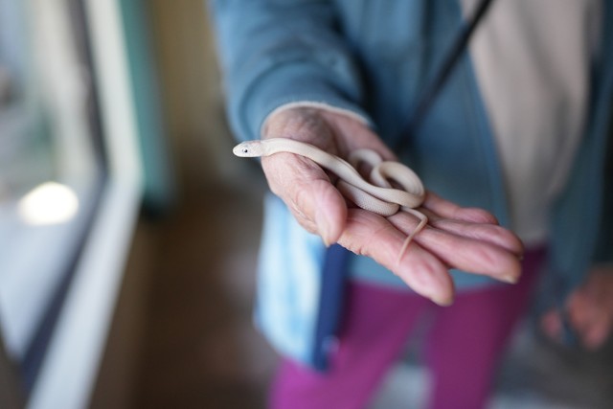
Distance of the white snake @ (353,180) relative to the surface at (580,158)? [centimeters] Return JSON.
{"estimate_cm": 20.5}
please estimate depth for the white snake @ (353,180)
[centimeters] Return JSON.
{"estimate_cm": 44.4}
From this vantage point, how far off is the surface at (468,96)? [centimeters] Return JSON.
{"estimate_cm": 50.7}
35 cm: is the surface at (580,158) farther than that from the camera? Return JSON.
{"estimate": true}
